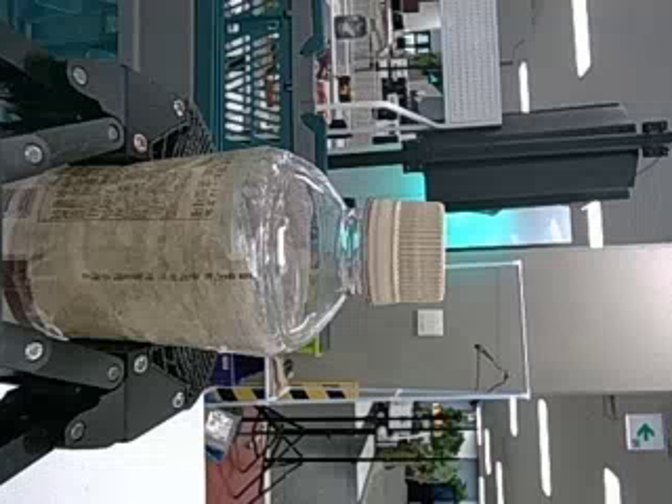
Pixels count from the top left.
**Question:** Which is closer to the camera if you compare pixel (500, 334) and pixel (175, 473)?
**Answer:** pixel (175, 473)

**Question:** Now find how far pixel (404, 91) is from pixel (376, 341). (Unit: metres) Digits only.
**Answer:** 6.74

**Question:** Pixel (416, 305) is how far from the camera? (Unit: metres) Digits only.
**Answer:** 2.21

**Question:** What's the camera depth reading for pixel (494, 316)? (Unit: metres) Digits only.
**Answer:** 2.13

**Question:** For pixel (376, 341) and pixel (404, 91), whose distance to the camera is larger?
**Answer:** pixel (404, 91)

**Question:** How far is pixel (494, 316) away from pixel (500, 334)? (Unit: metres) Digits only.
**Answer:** 0.09

